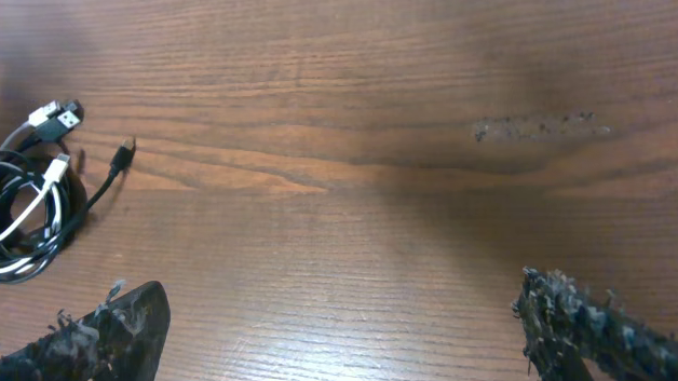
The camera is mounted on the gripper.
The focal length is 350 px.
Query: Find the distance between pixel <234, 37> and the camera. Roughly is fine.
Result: 29 cm.
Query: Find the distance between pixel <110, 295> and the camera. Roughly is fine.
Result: 26 cm.
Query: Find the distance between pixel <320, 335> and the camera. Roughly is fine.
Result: 22 cm.
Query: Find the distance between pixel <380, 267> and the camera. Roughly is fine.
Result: 23 cm.
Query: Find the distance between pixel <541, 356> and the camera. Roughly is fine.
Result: 9 cm.
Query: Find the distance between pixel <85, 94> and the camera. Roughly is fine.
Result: 31 cm.
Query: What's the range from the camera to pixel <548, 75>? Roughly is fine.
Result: 23 cm.
